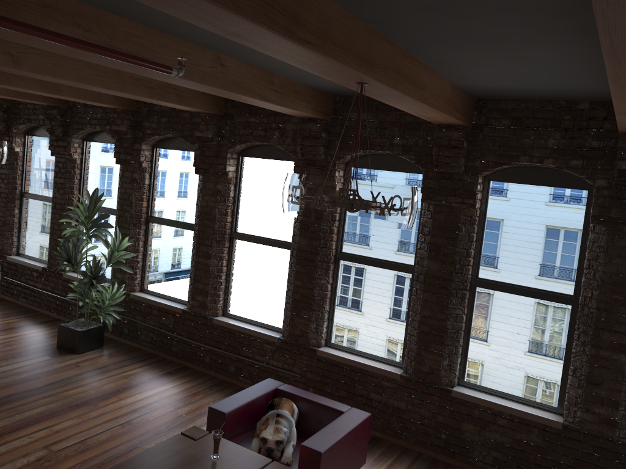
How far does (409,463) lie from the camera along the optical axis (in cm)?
499

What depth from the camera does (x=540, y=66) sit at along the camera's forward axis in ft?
11.3

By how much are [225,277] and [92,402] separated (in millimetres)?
1988

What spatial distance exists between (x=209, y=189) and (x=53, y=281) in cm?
337

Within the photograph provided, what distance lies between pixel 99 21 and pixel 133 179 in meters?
4.29

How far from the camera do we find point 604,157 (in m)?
4.39

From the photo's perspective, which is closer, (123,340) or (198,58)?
(198,58)

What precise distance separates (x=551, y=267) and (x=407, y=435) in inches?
84.2

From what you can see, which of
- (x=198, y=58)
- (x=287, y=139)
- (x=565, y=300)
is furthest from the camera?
(x=287, y=139)

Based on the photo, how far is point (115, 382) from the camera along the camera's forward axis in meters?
6.05

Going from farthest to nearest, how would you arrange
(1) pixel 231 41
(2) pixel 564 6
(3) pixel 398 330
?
(3) pixel 398 330 > (1) pixel 231 41 > (2) pixel 564 6

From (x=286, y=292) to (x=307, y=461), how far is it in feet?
7.83

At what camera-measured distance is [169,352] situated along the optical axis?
22.8ft

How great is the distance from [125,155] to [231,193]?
1798mm

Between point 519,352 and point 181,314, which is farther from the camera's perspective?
point 181,314

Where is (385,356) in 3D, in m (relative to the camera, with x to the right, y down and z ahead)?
(0.75, 1.52, 5.60)

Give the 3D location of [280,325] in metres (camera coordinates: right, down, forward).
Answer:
(-0.38, 1.34, 6.27)

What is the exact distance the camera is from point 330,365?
5733mm

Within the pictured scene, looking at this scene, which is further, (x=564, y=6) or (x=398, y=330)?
(x=398, y=330)

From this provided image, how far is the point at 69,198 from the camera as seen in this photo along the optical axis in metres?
8.02

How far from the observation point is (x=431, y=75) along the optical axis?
151 inches

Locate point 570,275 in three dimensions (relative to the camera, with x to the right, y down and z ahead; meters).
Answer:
(2.25, 0.58, 4.73)

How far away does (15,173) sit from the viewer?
28.7 feet
